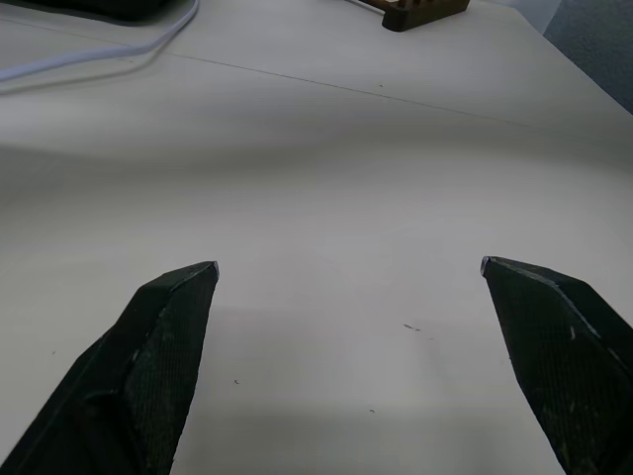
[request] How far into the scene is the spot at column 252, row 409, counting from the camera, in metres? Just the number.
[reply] 0.117
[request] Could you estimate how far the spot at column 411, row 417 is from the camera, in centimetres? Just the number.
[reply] 12.9
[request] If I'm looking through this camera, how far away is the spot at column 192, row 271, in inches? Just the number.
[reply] 3.5
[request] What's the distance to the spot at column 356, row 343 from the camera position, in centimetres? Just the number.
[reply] 14.6
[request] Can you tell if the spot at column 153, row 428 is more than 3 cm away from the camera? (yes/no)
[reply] yes
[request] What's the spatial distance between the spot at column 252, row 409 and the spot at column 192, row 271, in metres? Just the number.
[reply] 0.053
